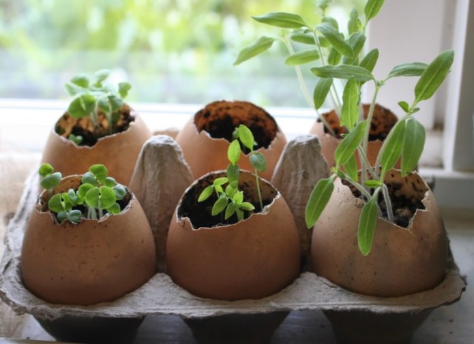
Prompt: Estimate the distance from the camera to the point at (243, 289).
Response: roughly 36.3 centimeters

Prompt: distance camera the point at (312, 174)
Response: roughly 40.0 centimeters

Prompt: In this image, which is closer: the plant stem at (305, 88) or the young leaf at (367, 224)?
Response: the young leaf

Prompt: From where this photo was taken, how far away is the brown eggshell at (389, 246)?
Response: roughly 36.0 centimeters

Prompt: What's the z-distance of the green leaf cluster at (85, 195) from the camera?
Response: roughly 36.1 centimeters

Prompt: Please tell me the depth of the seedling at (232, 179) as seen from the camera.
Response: roughly 36.5 centimeters

